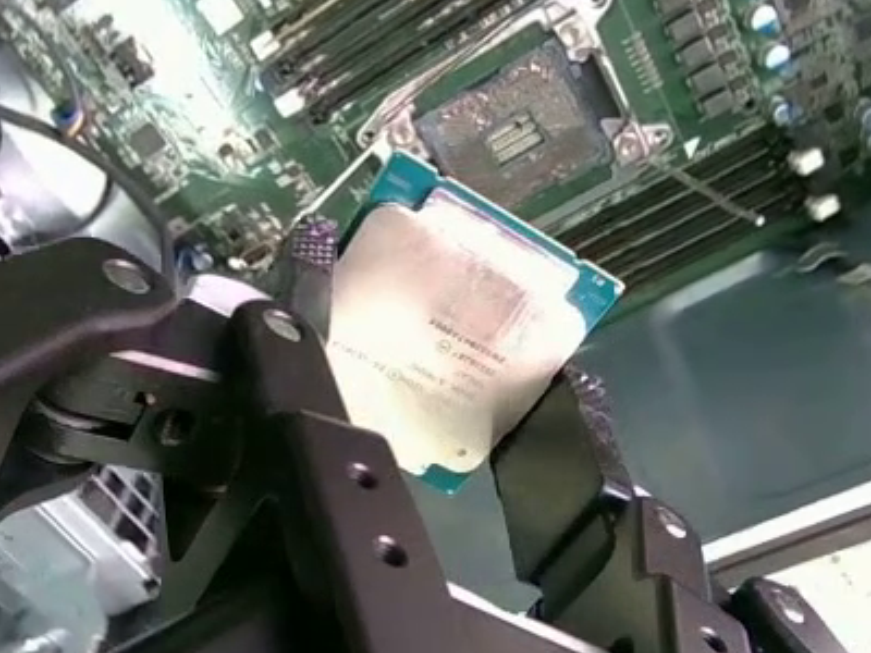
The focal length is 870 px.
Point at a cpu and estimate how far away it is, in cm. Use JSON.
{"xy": [454, 325], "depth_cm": 14.3}
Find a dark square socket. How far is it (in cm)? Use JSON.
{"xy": [525, 109], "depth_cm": 31.8}
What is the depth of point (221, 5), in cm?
30.7
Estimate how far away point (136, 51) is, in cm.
31.7
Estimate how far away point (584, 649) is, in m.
0.09
